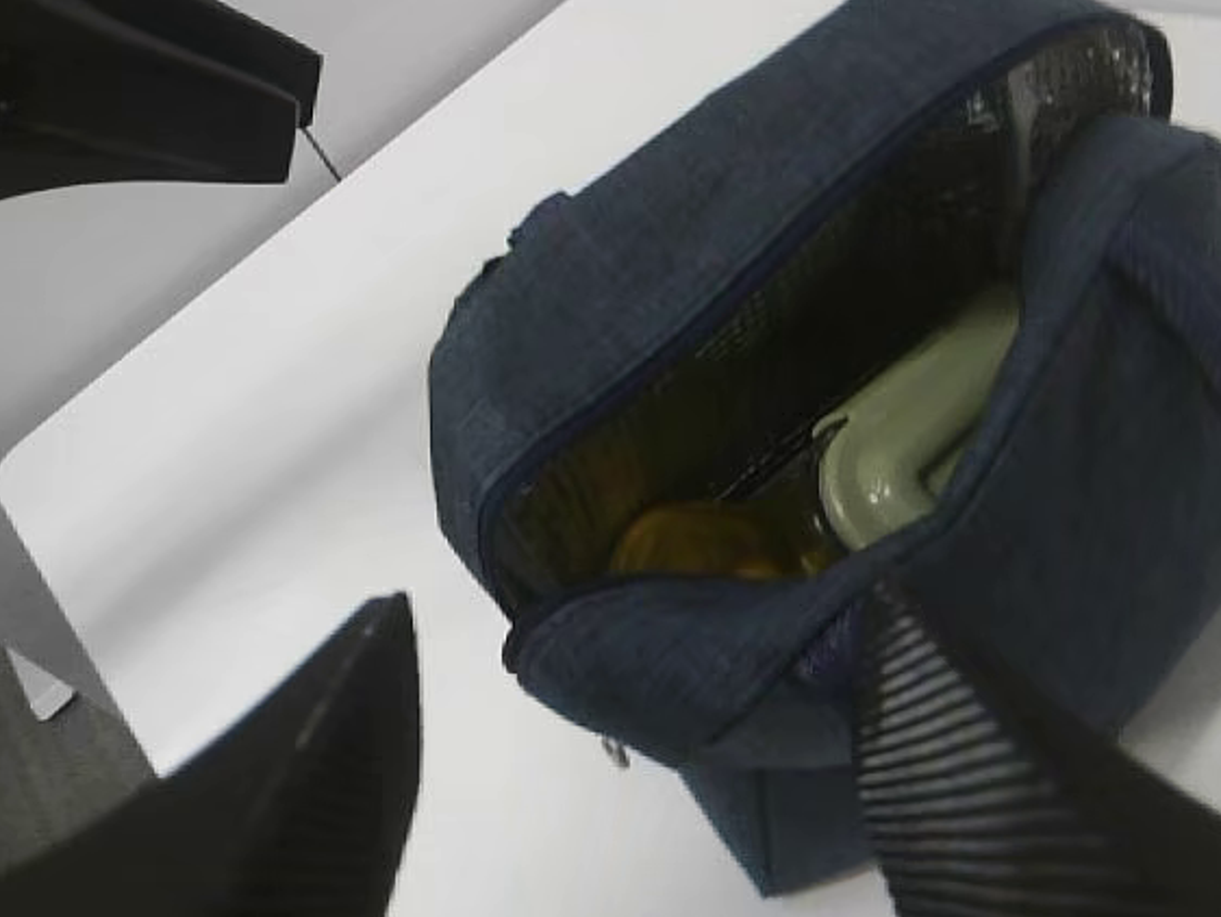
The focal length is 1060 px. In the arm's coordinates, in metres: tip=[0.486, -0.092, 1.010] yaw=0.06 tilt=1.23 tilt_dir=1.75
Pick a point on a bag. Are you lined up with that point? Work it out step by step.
Bag: pixel (1100, 463)
Going straight down, the gripper lands: below the picture
Offset right in the picture: about 0.074 m
Offset up in the picture: about 0.082 m
Picture right, in the arm's axes = (cos(yaw), sin(yaw)) = (cos(0.06), sin(0.06)) = (0.998, 0.060)
Picture up, in the arm's axes = (-sin(yaw), cos(yaw)) = (-0.060, 0.998)
Move = offset right * picture right + offset up * picture up = 0.074 * (0.998, 0.060) + 0.082 * (-0.060, 0.998) = (0.069, 0.086) m
Target = tip + move = (0.486, -0.092) + (0.069, 0.086) = (0.555, -0.006) m
Distance to move = sqrt(0.069^2 + 0.086^2) = 0.110 m
Lined up (within 0.02 m)? 0.110 >= 0.02, so no
